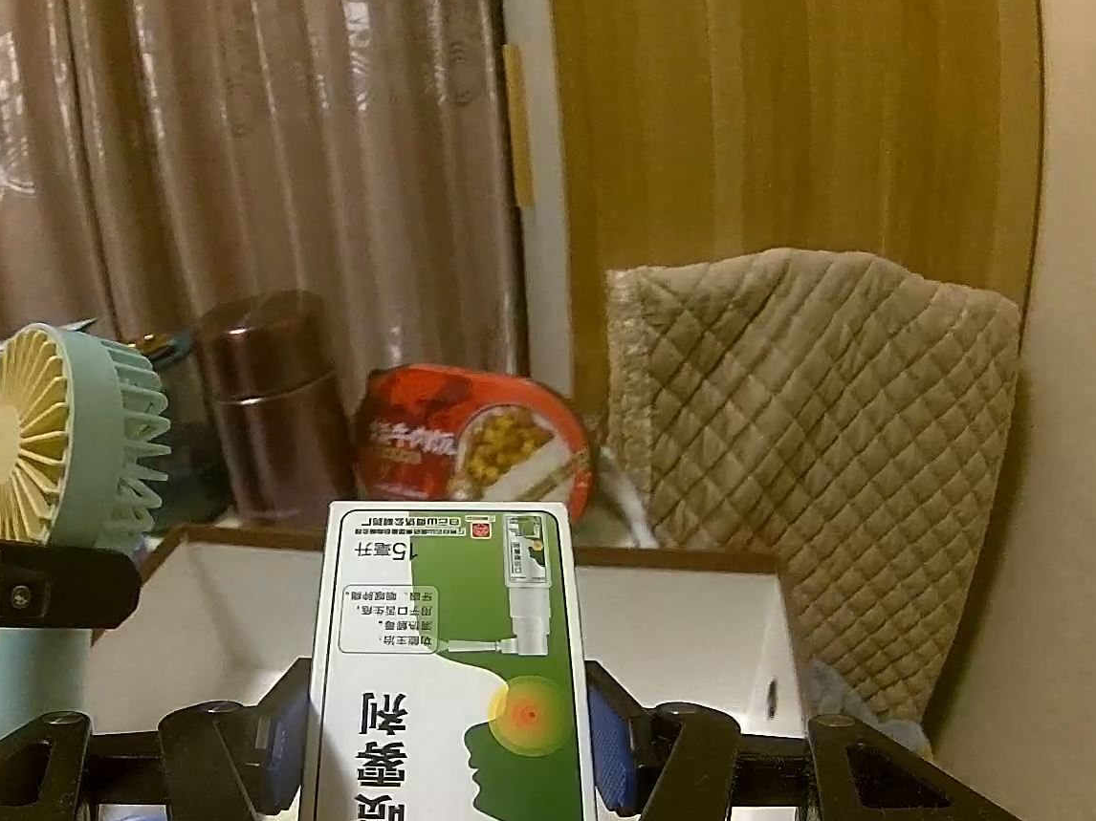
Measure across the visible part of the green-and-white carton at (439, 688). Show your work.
Real span ≈ 4.8 cm
Edge pixels: (311, 686), (587, 692)
Span in the image = √((587 − 311)² + (692 − 686)²) = 276 px
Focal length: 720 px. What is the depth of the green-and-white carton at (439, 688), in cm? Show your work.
Distance from the camera = focal length × real span ÷ span in the image = 720 × 4.8 ÷ 276 = 12.5 cm
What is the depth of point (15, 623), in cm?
12.8
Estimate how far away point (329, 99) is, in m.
1.212
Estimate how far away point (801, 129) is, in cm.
49.2
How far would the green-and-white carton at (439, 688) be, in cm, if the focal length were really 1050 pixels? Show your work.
Distance from the camera = focal length × real span ÷ span in the image = 1050 × 4.8 ÷ 276 = 18.3 cm
